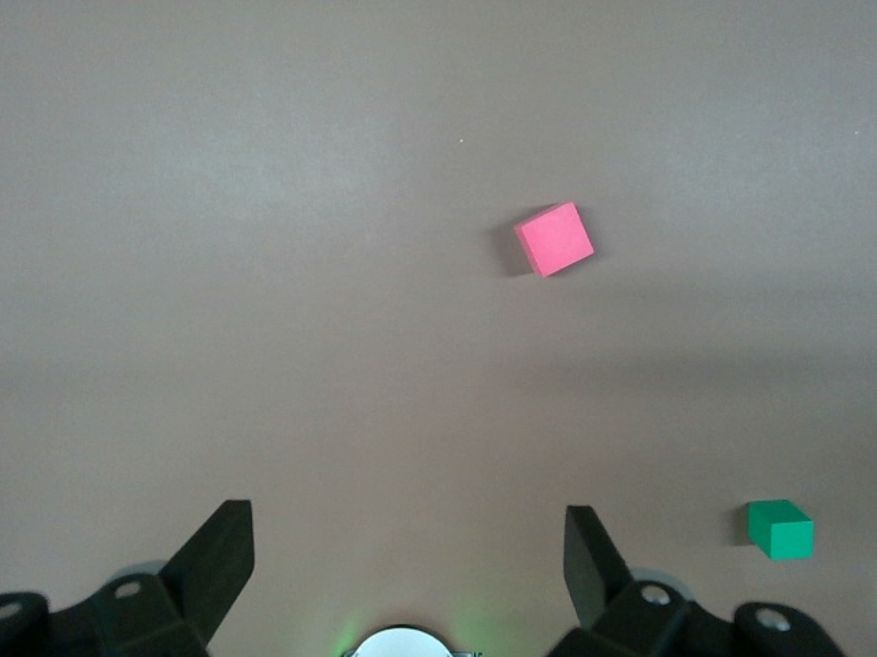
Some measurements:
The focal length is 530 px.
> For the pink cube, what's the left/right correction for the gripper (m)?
right by 0.13
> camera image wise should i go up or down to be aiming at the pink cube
up
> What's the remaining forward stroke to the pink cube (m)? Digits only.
0.40
